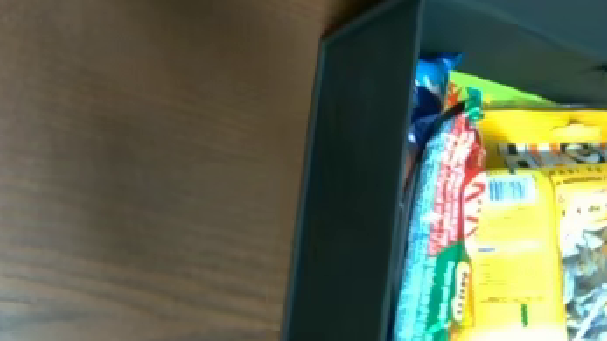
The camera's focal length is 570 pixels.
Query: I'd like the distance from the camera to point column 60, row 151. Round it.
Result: 25 centimetres.
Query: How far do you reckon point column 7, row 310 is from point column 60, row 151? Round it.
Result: 7 centimetres.
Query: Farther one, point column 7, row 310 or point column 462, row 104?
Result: Point column 462, row 104.
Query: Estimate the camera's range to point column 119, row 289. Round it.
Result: 25 centimetres.
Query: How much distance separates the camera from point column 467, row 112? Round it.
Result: 28 centimetres.
